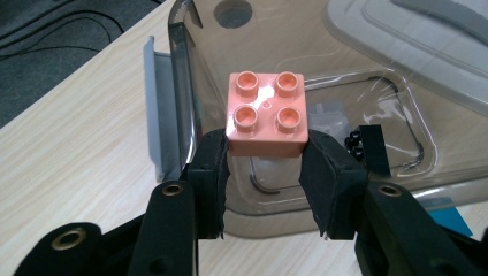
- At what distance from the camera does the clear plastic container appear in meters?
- 0.248m
